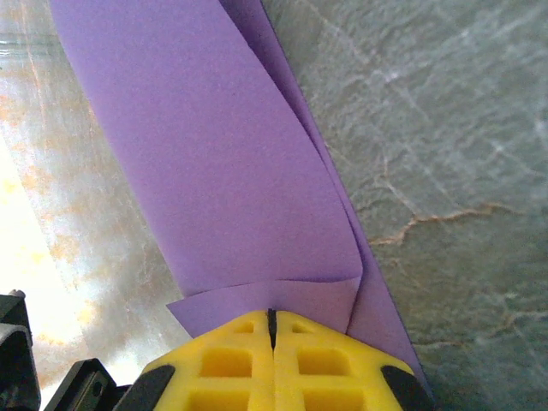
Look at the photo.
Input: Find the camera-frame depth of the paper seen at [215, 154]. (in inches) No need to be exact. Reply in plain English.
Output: It's 3 inches away.
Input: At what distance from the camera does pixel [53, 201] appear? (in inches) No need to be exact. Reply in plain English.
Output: I'd estimate 14 inches.
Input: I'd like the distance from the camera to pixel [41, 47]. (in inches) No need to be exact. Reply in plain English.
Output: The camera is 8 inches from pixel [41, 47].
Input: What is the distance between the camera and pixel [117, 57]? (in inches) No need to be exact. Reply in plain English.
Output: It's roughly 4 inches from the lens.
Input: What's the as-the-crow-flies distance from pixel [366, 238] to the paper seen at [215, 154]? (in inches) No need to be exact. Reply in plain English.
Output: Around 2 inches.
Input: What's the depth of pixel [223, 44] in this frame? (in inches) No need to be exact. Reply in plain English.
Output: Its depth is about 3 inches.
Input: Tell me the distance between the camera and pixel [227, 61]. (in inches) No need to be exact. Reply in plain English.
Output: Close to 3 inches.
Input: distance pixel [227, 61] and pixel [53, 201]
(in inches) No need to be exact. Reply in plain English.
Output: About 14 inches.
